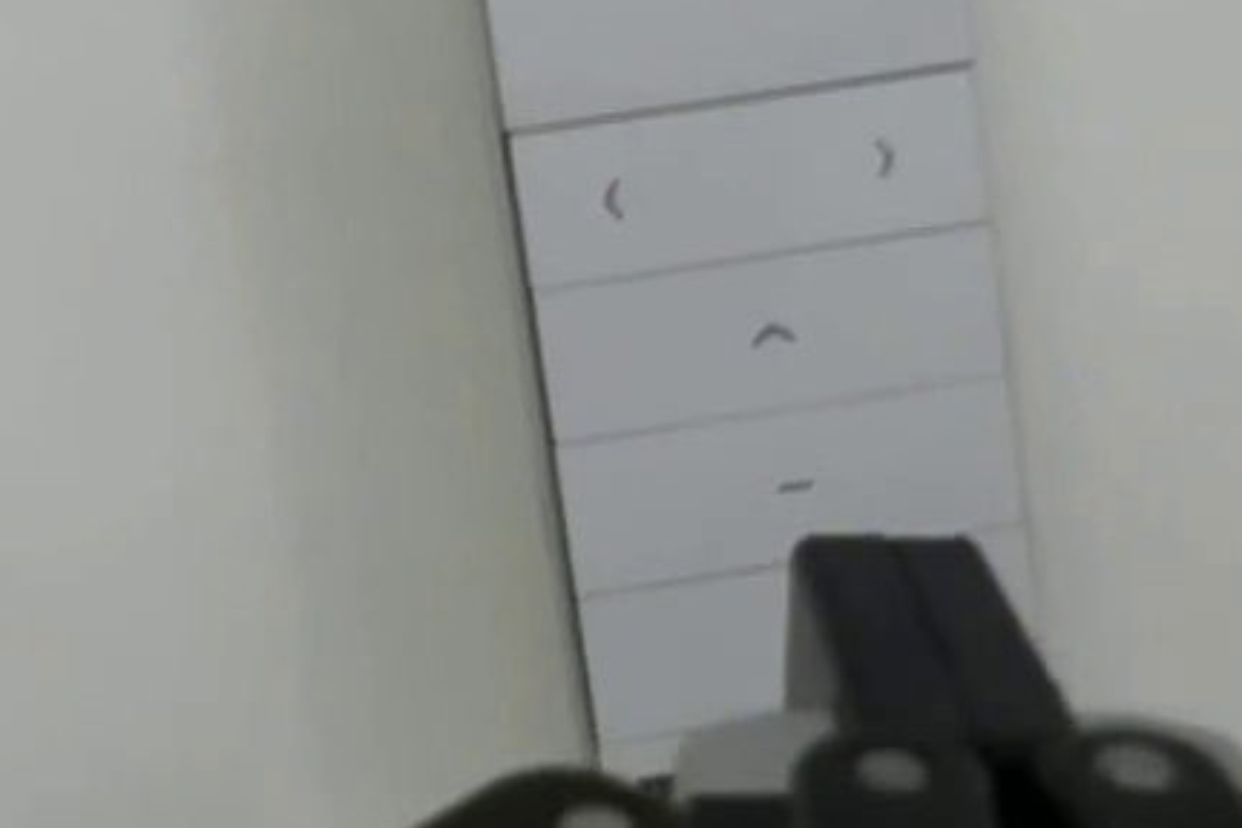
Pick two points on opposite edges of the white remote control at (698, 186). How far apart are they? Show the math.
Actual span ≈ 4.1 cm
Edges: (519, 212), (977, 146)
Apparent span = √((977 - 519)² + (212 - 146)²) = 463 px
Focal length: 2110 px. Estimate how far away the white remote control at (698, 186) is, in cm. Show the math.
Distance from the camera = focal length · actual span / apparent span = 2110 · 4.1 / 463 = 18.7 cm
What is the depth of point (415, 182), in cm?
19.7
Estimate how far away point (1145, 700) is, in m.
0.21
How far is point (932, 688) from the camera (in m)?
0.14
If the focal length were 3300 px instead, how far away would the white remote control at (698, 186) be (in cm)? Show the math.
Distance from the camera = focal length · actual span / apparent span = 3300 · 4.1 / 463 = 29.2 cm
